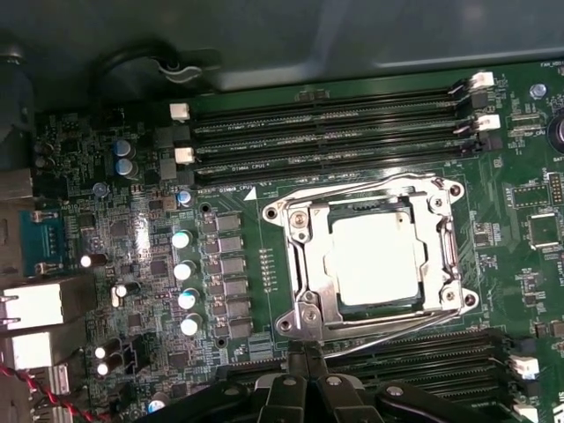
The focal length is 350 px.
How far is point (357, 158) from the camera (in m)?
0.175
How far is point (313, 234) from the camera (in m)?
0.167
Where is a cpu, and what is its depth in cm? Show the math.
Position in the image: (377, 257)
Edge pixels: (365, 215), (376, 303)
Size in pixels = sqrt((376 - 365)^2 + (303 - 215)^2) = 89 px
Physical size: about 4.3 cm
Depth = focal length * physical size / size in pixels = 350 * 4.3 / 89 = 16.9 cm
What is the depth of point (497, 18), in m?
0.141
